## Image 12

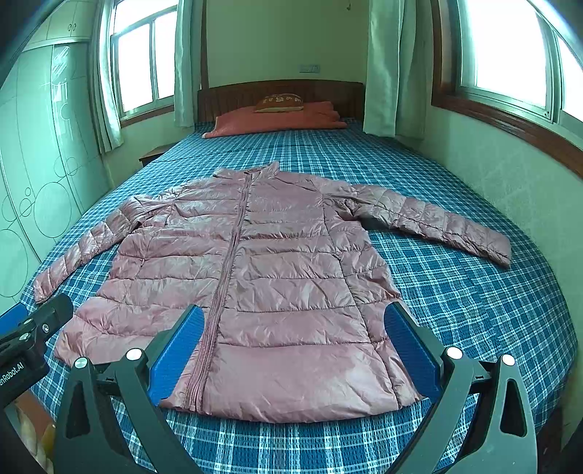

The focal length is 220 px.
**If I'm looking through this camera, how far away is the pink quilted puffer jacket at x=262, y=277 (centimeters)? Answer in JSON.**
{"answer_cm": 30.3}

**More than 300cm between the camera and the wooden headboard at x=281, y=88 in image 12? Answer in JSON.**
{"answer": false}

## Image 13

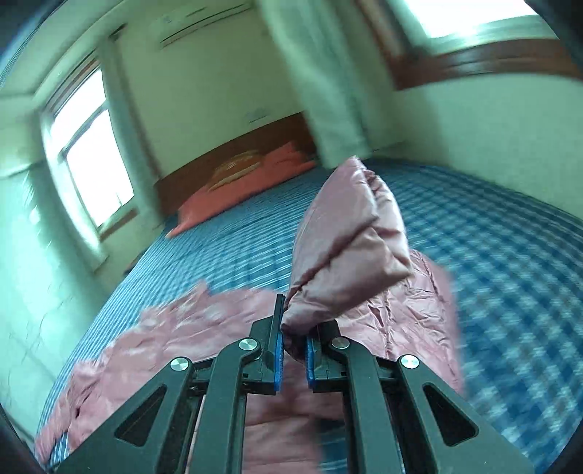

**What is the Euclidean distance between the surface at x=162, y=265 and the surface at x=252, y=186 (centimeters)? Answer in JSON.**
{"answer_cm": 67.1}

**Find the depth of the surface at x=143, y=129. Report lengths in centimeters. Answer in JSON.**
{"answer_cm": 141.9}

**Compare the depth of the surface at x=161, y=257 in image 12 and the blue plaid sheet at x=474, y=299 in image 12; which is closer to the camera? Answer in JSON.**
{"answer": "blue plaid sheet at x=474, y=299 in image 12"}

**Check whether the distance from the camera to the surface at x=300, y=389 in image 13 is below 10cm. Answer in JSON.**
{"answer": false}

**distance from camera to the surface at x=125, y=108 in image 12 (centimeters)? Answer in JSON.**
{"answer_cm": 158.5}

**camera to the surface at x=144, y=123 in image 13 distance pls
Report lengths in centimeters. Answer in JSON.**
{"answer_cm": 139.7}

